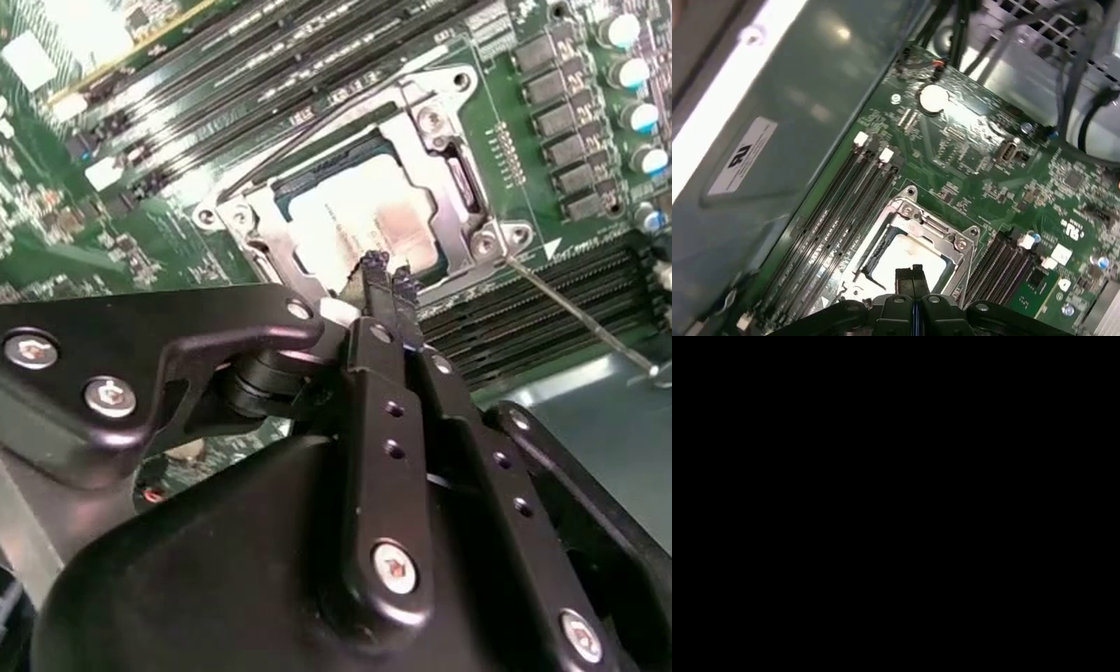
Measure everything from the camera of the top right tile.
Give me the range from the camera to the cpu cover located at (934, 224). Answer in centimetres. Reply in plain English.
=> The range from the camera to the cpu cover located at (934, 224) is 19.9 cm.
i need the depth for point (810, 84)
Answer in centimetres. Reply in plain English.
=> From the viewpoint of this photo, point (810, 84) is 10.9 cm away.
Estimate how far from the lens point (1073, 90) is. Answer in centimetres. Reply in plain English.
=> The distance between the lens and point (1073, 90) is 15.4 cm.
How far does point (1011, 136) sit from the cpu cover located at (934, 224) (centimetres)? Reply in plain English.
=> The cpu cover located at (934, 224) and point (1011, 136) sit about 8.8 cm from each other.
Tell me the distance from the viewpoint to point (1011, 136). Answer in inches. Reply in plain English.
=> From the lens, point (1011, 136) is about 8.2 in away.
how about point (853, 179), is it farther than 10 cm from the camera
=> Yes.
